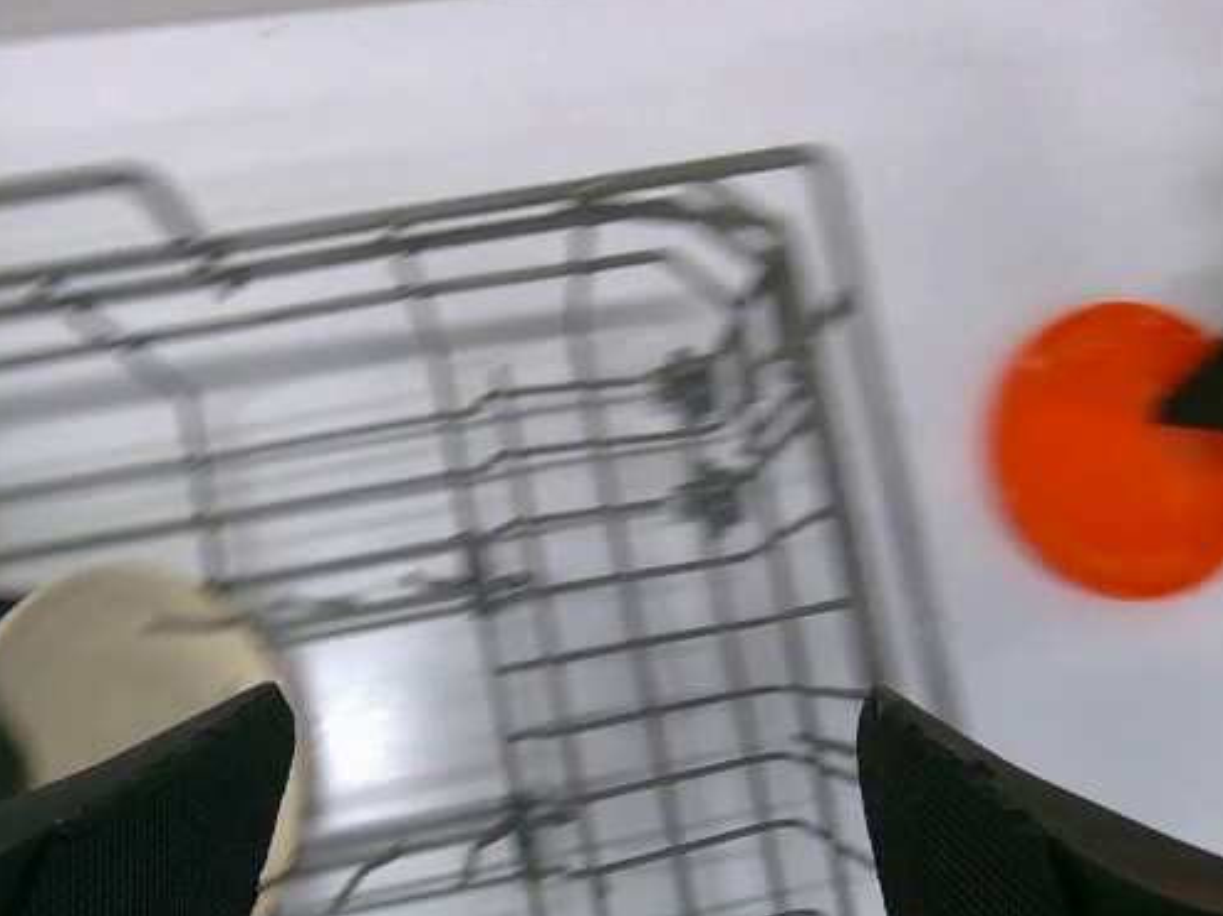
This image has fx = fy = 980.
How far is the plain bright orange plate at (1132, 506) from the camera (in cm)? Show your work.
Real size ≈ 14.9 cm
Opposite edges: (1060, 320), (1185, 590)
Size in the image = √((1185 - 1060)² + (590 - 320)²) = 298 px
Depth = focal length × real size / size in the image = 980 × 14.9 / 298 = 49.0 cm
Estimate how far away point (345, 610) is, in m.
0.440
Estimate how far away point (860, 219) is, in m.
0.490
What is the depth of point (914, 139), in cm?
49.8
